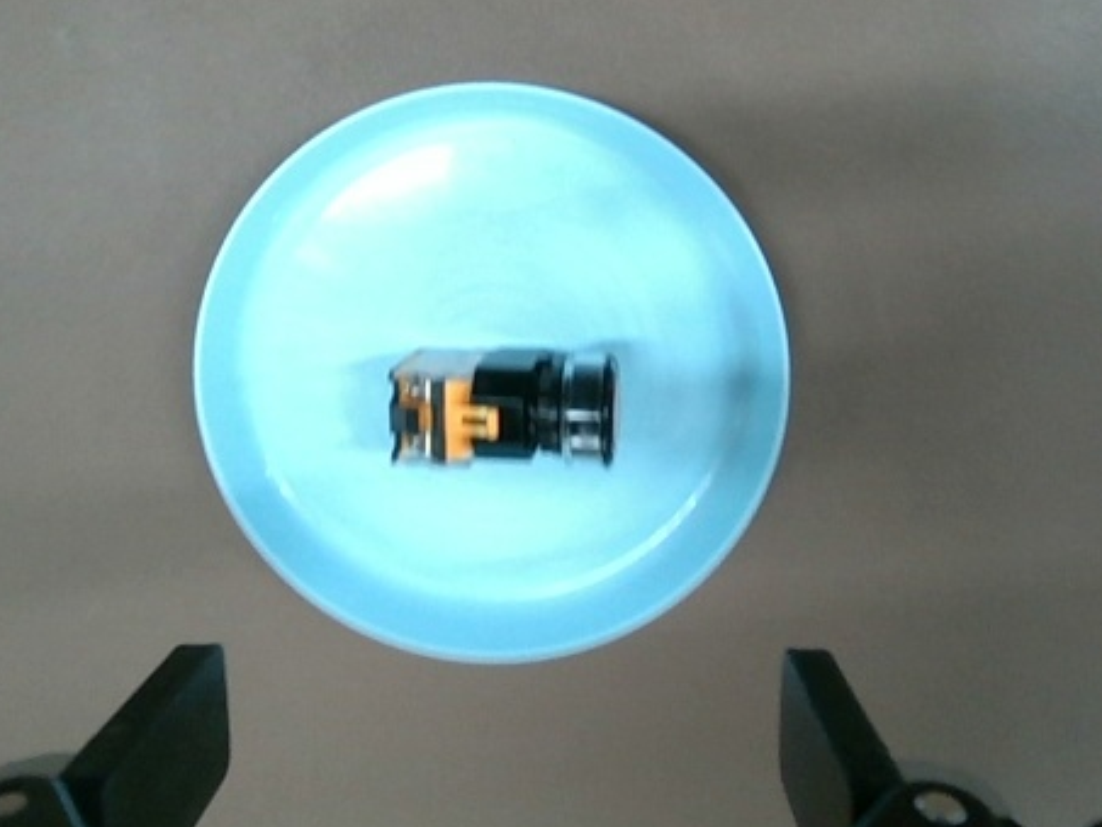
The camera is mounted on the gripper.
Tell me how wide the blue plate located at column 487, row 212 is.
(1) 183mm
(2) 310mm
(1)
